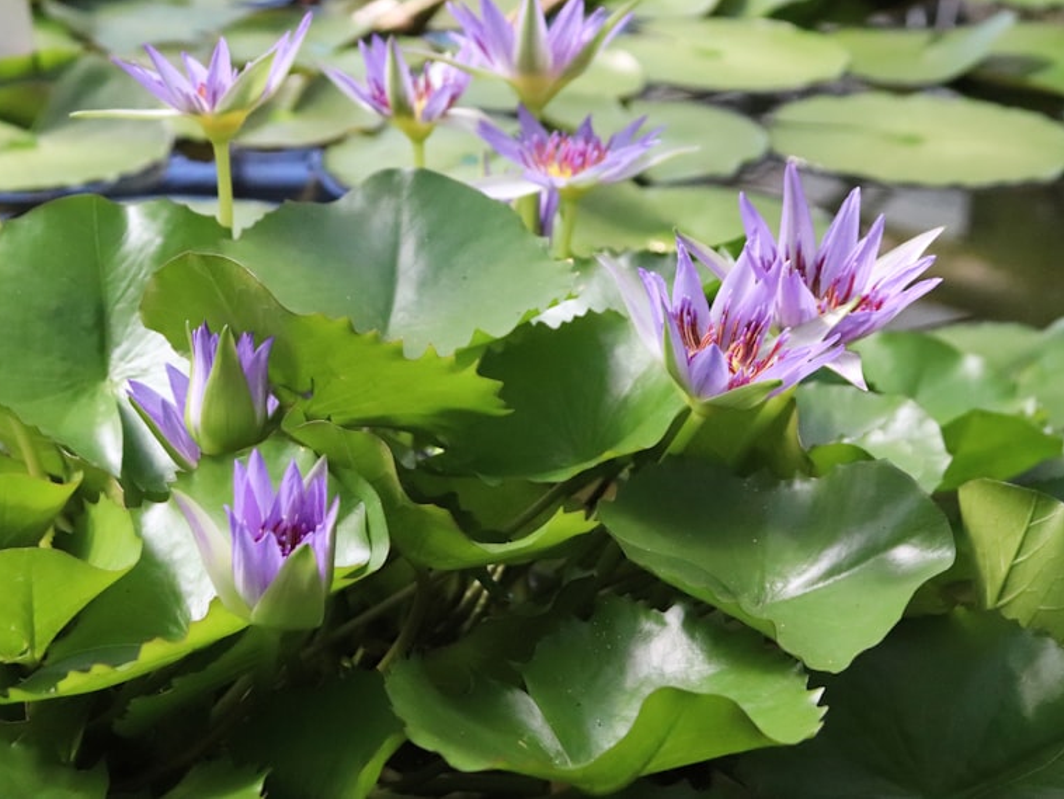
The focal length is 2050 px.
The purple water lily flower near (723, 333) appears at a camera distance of forty-five inches.
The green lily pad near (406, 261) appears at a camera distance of fifty-one inches.
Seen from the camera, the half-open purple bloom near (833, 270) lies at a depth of forty-seven inches.
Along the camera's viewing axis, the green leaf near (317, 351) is forty-five inches out.
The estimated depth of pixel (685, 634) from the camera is forty-four inches.
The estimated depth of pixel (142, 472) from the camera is forty-seven inches.
